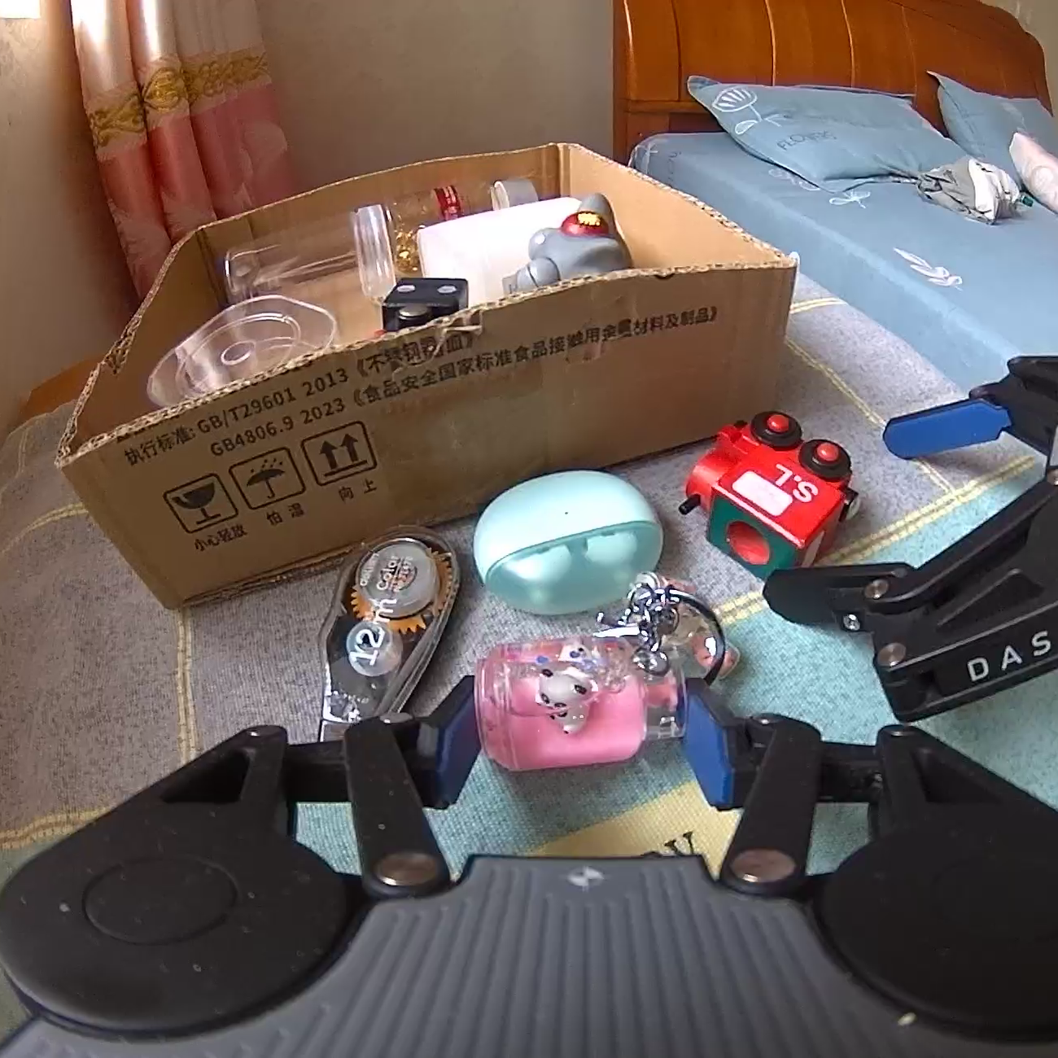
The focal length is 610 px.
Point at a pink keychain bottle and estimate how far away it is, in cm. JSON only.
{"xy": [571, 715], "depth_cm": 12.6}
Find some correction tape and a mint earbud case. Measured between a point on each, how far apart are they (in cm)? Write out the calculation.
Correction tape: pixel (388, 609), depth ≈ 16.5 cm
Mint earbud case: pixel (567, 540), depth ≈ 16.9 cm
Gap across the image ≈ 5.4 cm
Depth gap = 16.9 − 16.5 = 0.4 cm
Total distance = √(gap across the image² + depth gap²) = √(5.4² + 0.4²) = 5.4 cm
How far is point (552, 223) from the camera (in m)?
0.243
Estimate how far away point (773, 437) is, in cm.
18.8
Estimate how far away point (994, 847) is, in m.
0.053
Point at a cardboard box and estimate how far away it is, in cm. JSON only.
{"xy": [429, 408], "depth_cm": 16.3}
